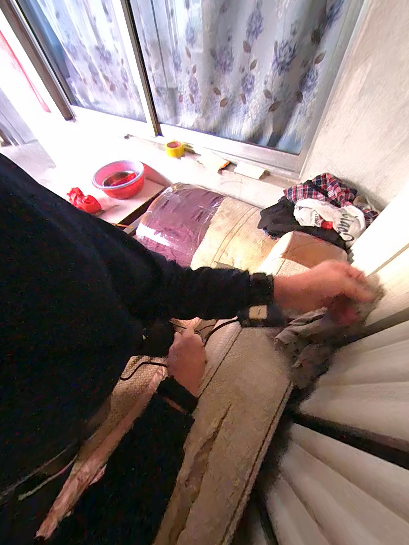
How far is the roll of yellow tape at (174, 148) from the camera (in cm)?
108.7
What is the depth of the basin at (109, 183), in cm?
132.8
